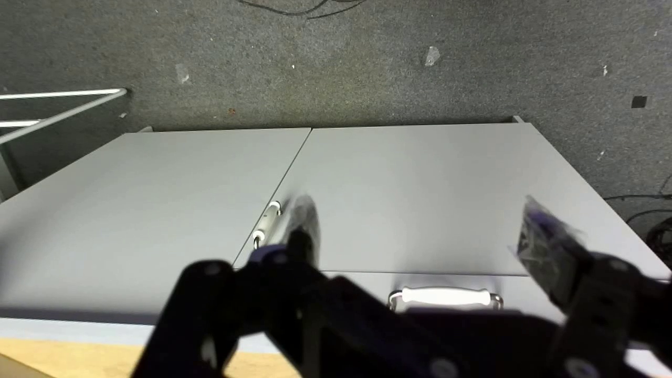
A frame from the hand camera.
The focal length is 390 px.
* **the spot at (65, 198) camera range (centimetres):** 81.2
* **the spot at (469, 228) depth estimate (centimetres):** 60.8
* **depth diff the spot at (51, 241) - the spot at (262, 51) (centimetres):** -31.7
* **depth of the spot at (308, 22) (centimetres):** 95.6
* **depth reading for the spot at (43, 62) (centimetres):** 108.6
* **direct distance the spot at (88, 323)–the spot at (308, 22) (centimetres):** 78.5
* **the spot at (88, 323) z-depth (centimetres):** 49.1
